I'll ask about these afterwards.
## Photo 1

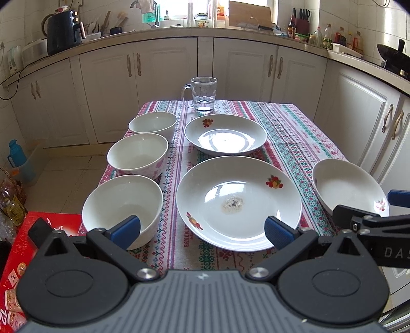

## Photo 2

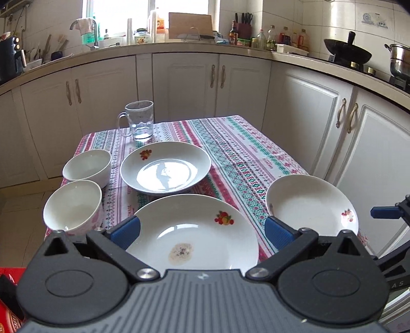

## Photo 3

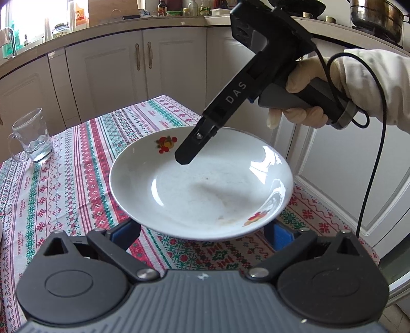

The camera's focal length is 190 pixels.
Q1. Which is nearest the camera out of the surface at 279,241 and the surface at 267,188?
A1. The surface at 279,241.

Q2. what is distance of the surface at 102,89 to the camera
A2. Approx. 30.8 in.

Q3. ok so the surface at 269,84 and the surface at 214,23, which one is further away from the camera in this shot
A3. The surface at 214,23.

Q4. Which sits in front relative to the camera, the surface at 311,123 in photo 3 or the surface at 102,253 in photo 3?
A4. The surface at 102,253 in photo 3.

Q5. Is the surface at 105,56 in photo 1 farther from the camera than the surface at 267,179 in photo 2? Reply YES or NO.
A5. YES.

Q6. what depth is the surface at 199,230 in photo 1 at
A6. Approx. 9.3 in.

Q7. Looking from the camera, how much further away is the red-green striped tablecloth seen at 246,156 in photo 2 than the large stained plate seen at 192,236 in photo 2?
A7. Approx. 7.6 in.

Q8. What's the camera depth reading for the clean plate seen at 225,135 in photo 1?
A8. Approx. 17.5 in.

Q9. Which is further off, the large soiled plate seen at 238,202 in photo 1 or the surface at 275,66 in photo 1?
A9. The surface at 275,66 in photo 1.

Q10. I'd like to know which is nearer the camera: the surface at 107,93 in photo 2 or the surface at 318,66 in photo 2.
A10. The surface at 318,66 in photo 2.

